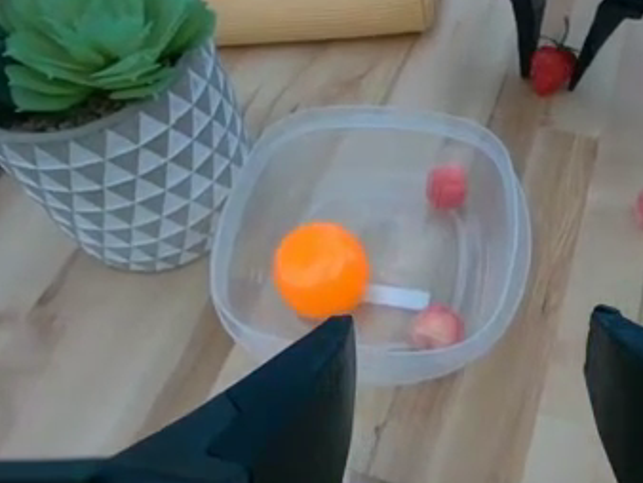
[request] To find the white patterned plant pot at column 126, row 175 in a copy of this photo rotated 180 degrees, should you look on the right or left?
[reply] Right.
[request] If the image centre were the origin and the x-axis pointed left, would the small pink-red toy fruit at column 438, row 322's x value be positive or negative?
[reply] Negative.
[request] Of the small pink-red toy fruit at column 438, row 322 or the orange toy ball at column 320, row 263, which one would someone be wrong to call the one on the right in this photo?
[reply] The orange toy ball.
[request] To line up the gripper with the orange toy ball, which way, right or left, should the orange toy ball be moved in the camera's view?
[reply] Right.
